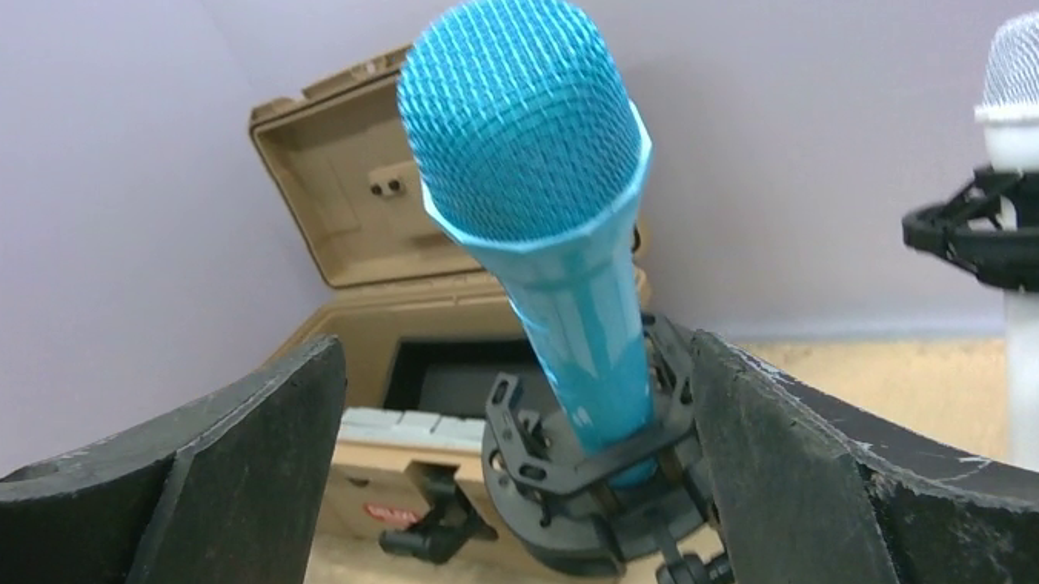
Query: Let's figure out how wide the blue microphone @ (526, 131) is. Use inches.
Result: 1.5 inches wide.
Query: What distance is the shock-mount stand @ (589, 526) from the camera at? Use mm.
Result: 231 millimetres, roughly.
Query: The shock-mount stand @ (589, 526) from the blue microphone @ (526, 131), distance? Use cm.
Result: Approximately 16.3 centimetres.
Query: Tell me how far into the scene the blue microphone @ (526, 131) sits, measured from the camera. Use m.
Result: Maybe 0.117 metres.
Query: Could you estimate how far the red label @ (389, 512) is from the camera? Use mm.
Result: The camera is 617 millimetres from the red label @ (389, 512).
